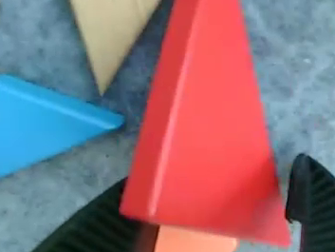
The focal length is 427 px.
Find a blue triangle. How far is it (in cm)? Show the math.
Pixel: (29, 126)
Edges: (15, 77), (48, 157)
Size in the image = √((48 - 15)² + (157 - 77)²) = 87 px
Real size ≈ 2.3 cm
Depth = focal length × real size / size in the image = 427 × 2.3 / 87 = 11.3 cm
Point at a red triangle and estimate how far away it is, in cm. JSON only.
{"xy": [209, 107], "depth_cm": 9.0}
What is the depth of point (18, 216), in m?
0.13
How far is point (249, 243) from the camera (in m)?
0.13
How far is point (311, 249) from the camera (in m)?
0.09
